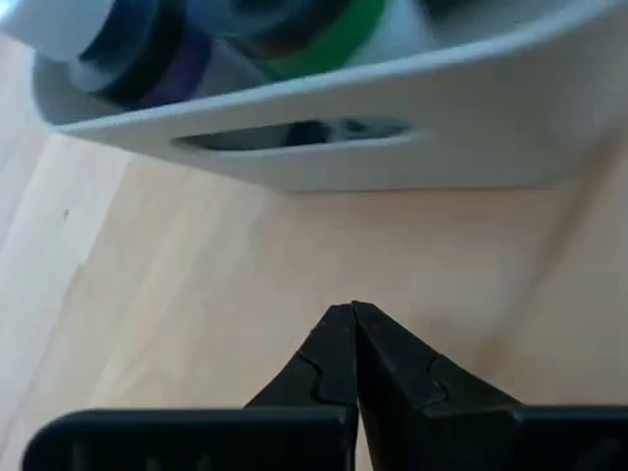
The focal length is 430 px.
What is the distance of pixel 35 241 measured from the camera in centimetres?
27.8

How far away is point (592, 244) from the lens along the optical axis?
4.34 inches

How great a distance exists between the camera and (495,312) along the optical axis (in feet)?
0.395

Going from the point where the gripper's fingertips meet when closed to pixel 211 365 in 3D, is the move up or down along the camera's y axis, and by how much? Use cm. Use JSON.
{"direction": "down", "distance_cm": 3.5}

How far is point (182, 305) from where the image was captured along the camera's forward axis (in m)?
0.191

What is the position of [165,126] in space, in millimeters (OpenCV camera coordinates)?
(-35, -25, 98)

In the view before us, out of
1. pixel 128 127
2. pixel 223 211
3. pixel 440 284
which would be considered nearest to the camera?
pixel 128 127

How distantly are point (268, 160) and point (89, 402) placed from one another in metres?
0.182

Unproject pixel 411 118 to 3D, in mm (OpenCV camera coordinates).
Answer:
(18, -22, 80)

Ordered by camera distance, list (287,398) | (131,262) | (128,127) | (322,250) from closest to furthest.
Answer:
(287,398), (128,127), (322,250), (131,262)

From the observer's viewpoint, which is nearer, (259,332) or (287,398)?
(287,398)

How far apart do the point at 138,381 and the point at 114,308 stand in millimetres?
42

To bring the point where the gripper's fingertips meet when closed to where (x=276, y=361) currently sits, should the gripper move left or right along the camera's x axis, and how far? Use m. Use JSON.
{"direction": "left", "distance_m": 0.023}

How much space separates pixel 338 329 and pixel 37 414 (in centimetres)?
24.9

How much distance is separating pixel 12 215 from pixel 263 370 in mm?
255

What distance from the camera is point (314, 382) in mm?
65

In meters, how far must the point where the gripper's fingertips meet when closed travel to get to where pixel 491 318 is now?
0.044

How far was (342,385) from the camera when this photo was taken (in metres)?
0.065

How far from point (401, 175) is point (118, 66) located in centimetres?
7.9

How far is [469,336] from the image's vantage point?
12.3cm

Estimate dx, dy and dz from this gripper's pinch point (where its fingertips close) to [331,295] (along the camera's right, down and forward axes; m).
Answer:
(-0.002, 0.001, 0.040)

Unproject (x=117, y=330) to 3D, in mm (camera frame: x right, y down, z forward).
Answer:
(-102, 49, 216)

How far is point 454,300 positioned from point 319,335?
0.059 meters

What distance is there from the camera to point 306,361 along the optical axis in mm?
72

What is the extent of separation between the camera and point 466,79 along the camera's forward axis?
0.205ft

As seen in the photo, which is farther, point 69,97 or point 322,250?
point 322,250
